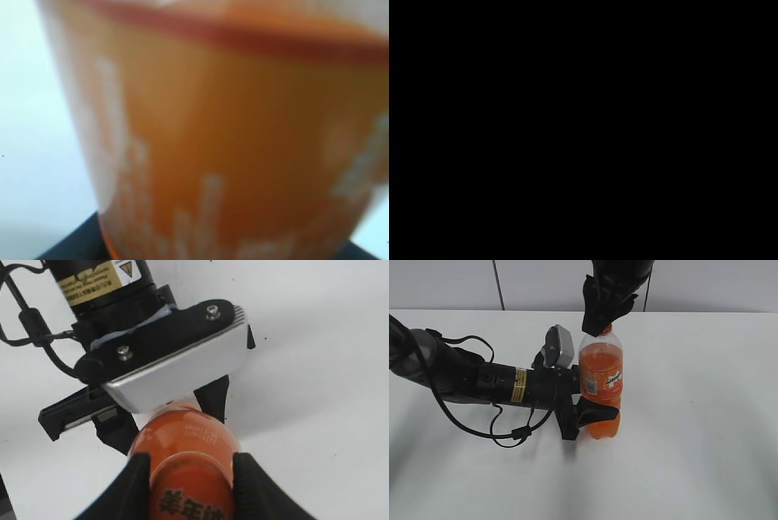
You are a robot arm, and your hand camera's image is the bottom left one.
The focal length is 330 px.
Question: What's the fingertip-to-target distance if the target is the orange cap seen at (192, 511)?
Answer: 1.1 cm.

